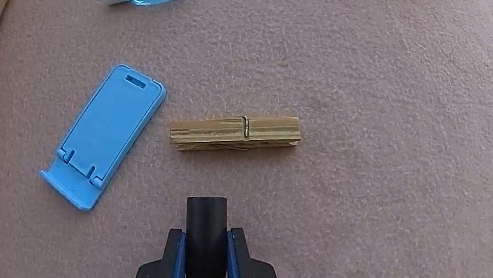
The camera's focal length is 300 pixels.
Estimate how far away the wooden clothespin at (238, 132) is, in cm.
13.6
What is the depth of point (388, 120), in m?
0.137
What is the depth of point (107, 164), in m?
0.148
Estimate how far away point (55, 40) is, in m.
0.179
